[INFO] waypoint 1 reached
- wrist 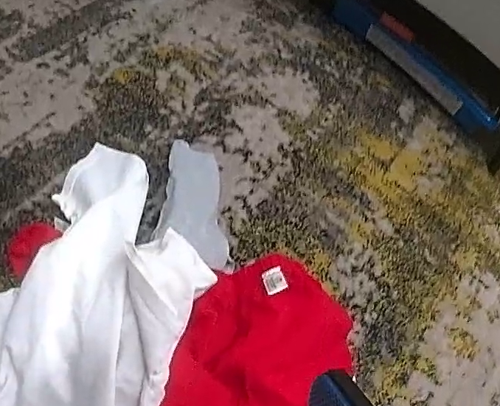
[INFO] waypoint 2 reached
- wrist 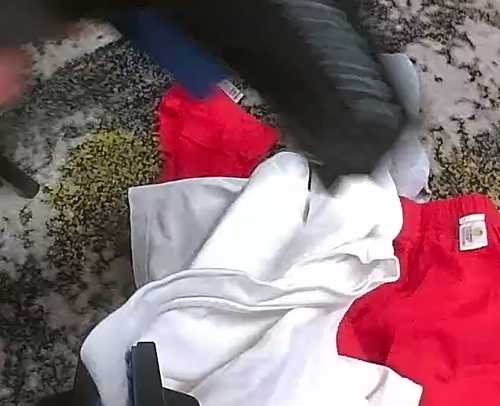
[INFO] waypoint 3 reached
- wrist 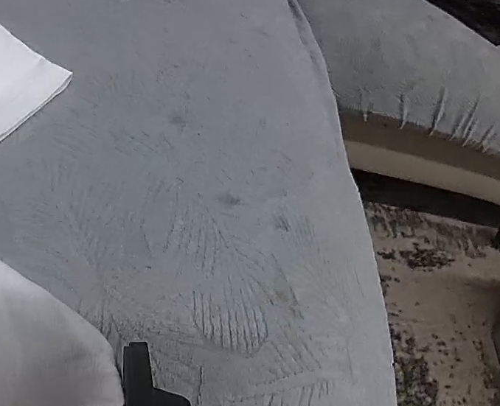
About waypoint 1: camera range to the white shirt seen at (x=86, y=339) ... 42.3 cm.
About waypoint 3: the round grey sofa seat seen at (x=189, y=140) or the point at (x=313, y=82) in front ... The round grey sofa seat seen at (x=189, y=140).
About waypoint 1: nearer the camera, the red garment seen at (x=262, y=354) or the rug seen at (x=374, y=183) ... The red garment.
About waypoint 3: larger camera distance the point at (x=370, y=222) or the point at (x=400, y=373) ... The point at (x=370, y=222).
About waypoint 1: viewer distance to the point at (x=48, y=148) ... 58.5 cm.
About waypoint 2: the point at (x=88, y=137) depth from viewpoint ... 45.8 cm.
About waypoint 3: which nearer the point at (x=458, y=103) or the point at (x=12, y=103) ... The point at (x=12, y=103).
